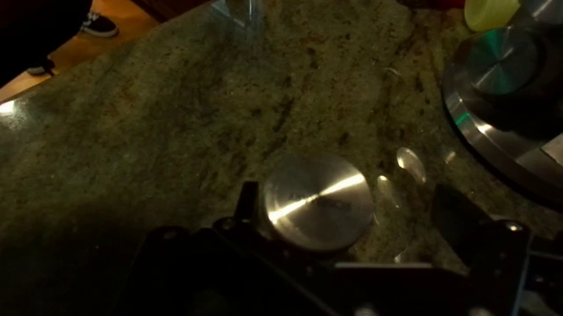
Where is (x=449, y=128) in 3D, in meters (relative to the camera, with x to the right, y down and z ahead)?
(0.142, -0.026, 0.277)

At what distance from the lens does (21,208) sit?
7.82 inches

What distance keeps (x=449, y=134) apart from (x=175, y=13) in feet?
4.969

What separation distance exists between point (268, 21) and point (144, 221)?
9.04 inches

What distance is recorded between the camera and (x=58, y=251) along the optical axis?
18.8 centimetres

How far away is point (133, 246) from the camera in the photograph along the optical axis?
194mm

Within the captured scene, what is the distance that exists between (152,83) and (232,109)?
0.070m

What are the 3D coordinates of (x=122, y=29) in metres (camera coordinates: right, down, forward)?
(-0.820, -0.661, 1.636)

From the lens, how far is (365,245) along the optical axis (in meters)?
0.211

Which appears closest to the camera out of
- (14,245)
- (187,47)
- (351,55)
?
(14,245)

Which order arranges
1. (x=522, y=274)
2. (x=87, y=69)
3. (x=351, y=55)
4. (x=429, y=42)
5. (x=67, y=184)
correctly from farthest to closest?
(x=429, y=42), (x=351, y=55), (x=87, y=69), (x=67, y=184), (x=522, y=274)

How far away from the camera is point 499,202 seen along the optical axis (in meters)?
0.240

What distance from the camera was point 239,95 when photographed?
0.270 metres

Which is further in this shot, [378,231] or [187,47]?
[187,47]

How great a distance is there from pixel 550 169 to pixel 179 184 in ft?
0.872

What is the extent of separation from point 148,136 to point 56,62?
1.596 m

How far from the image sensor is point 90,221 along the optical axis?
0.200 m

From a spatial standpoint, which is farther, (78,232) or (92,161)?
(92,161)

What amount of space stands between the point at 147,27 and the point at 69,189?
1.705 m

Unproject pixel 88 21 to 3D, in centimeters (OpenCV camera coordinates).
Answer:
(-97.5, -68.8, 161.2)

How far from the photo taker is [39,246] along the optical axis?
18.8 cm

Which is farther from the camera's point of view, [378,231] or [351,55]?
[351,55]

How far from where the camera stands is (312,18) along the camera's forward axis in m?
0.339
